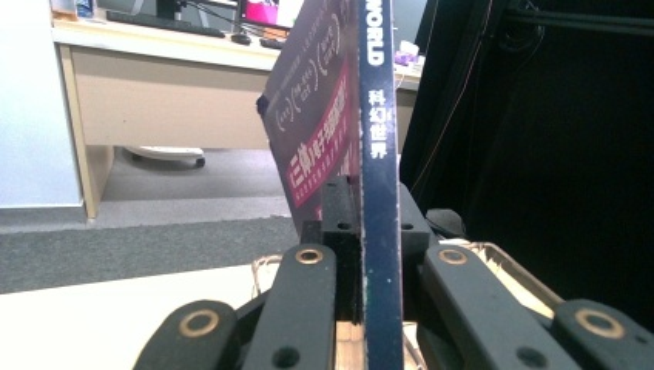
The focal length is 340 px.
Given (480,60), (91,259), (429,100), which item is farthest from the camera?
(429,100)

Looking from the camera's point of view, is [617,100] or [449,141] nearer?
[617,100]

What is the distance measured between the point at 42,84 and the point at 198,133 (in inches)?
19.97

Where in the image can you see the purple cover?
(321, 116)

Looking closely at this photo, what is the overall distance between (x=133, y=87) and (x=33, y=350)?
1.135 m

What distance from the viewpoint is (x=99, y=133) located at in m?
1.249

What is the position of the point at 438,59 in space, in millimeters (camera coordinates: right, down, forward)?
(466, -527, 1395)

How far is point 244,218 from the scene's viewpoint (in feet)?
5.180

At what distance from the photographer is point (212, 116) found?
4.471 ft

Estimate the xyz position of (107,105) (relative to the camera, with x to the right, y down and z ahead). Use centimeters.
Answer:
(-80.1, -29.0, 120.8)

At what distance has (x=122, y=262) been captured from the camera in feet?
3.913

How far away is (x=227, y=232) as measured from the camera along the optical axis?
146.3 cm

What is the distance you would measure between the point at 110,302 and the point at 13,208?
50.74 inches

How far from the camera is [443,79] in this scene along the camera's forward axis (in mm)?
1449

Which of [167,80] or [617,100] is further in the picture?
[167,80]

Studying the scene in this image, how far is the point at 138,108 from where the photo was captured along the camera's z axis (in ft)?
4.102

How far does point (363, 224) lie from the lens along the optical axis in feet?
0.221

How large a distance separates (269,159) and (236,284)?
5.993 feet
